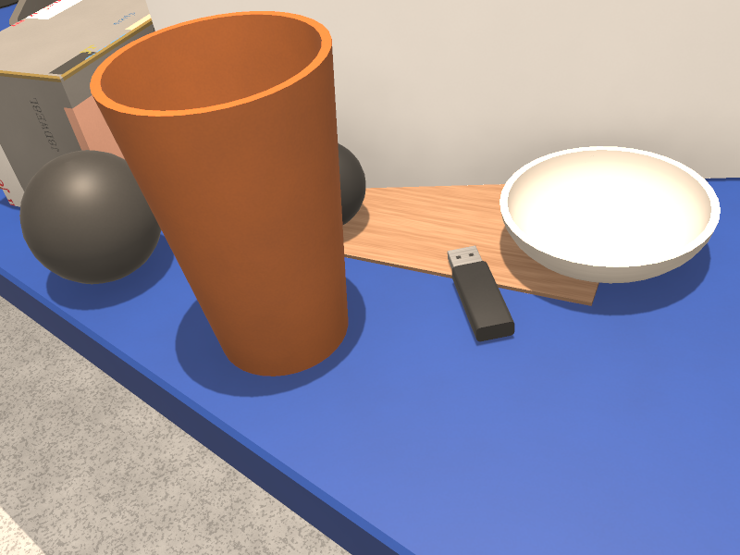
So which is further, the cup at (241, 175) or the plug at (480, 295)?
Answer: The plug
How far from the camera would you say the spot at (614, 532) is? No need to be exact.
Answer: 206 mm
Say whether the bowl at (609, 213) is located less than 700 mm from the camera that shot this.
Answer: Yes
how about the ball at (88, 218), is it farther than 100 mm from the camera
Answer: Yes
I'd like the distance from the camera to the spot at (199, 328). No need to be exact.
Answer: 293 mm
depth from camera for the spot at (384, 55)
No need to be exact.
Answer: 308 mm
Is the spot at (388, 356) nearer the camera than the spot at (104, 125), or is it the reverse?
Answer: The spot at (388, 356)
